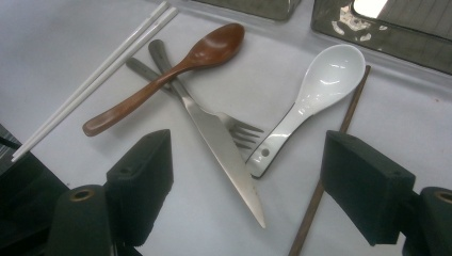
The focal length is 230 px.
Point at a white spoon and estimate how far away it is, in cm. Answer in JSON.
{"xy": [335, 73], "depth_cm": 19.6}
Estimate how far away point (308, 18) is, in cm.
24.6
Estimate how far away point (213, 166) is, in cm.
19.5
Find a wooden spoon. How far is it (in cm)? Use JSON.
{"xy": [216, 47], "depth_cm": 23.0}
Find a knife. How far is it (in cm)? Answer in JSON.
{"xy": [215, 134], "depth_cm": 18.7}
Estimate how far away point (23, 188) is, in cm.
32.6
